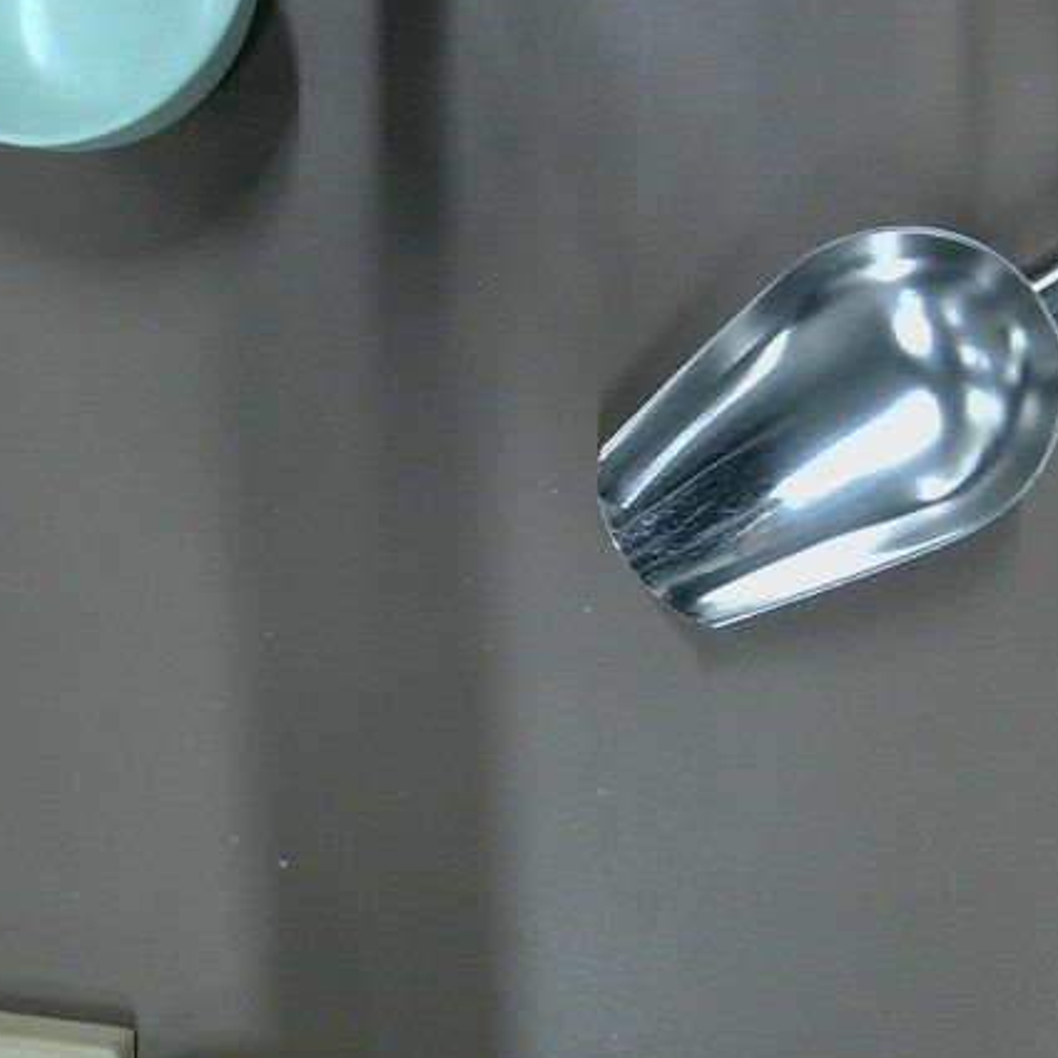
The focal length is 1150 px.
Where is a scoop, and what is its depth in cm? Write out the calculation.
Location: (880, 407)
Opposite edges: (904, 228), (1008, 505)
Apparent span = sqrt((1008 - 904)^2 + (505 - 228)^2) = 296 px
Real span ≈ 9.0 cm
Depth = focal length * real span / apparent span = 1150 * 9.0 / 296 = 35.0 cm
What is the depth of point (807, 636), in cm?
39.1
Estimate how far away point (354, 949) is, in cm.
41.4
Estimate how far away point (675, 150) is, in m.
0.391
